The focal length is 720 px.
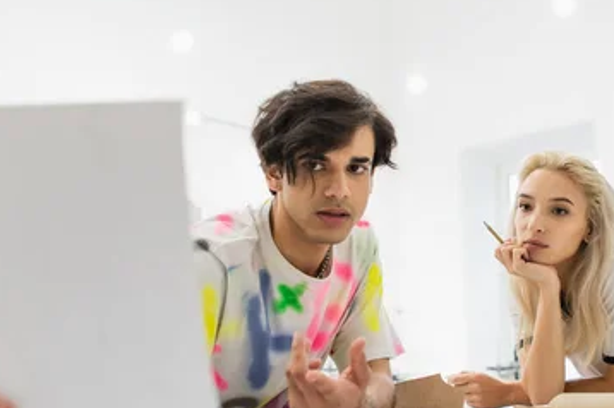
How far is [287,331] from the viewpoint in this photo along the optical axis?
3.69ft

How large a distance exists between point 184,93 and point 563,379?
326 cm

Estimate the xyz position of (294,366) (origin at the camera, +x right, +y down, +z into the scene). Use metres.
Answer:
(-0.01, 0.17, 0.79)

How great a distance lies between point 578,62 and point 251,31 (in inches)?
83.3

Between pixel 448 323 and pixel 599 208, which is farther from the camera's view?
pixel 448 323

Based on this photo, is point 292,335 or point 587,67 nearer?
point 292,335

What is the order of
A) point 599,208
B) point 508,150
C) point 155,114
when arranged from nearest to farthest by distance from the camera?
point 155,114
point 599,208
point 508,150

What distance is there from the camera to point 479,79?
485 cm

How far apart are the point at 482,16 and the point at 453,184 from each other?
3.91 ft

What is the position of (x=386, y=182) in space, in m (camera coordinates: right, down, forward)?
(0.60, -0.16, 5.40)

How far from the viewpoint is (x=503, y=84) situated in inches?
184

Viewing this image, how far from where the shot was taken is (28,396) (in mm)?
455

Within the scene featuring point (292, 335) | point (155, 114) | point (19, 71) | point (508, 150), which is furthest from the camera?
point (508, 150)

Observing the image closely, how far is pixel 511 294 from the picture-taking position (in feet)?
5.94

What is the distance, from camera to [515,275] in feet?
5.51

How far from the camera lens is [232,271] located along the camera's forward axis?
108cm

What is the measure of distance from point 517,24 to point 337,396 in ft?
14.1

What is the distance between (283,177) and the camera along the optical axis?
115 centimetres

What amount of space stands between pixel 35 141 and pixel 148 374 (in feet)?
0.50

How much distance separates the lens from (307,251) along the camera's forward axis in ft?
3.78

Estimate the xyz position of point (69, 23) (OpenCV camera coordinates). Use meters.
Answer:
(-1.23, -0.95, 3.91)

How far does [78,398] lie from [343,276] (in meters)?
0.78

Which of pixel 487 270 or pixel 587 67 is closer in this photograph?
pixel 587 67
